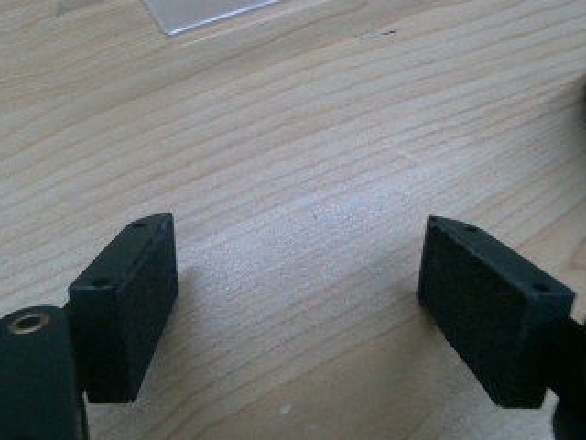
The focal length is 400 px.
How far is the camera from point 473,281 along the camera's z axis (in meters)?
0.096

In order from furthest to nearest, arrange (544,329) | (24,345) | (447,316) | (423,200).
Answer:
(423,200) → (447,316) → (544,329) → (24,345)

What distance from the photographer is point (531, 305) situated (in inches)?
3.09

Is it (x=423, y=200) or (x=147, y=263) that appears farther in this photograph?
(x=423, y=200)

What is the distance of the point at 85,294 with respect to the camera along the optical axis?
0.069 meters

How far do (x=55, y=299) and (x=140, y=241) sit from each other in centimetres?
6.5

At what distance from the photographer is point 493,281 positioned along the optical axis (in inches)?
3.48

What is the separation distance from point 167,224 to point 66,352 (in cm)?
5.5

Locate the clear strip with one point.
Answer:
(206, 11)

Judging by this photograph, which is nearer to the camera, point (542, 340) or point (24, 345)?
point (24, 345)

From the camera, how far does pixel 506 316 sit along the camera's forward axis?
0.085 metres

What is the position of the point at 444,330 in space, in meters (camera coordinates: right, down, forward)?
(0.043, 0.032, 0.117)

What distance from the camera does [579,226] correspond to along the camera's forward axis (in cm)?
17.8

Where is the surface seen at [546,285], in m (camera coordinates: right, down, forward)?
(0.050, 0.013, 0.082)

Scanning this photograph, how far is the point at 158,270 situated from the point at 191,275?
0.057 m

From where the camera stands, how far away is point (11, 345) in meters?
0.058

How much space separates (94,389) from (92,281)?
0.072ft

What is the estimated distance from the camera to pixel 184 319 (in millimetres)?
136
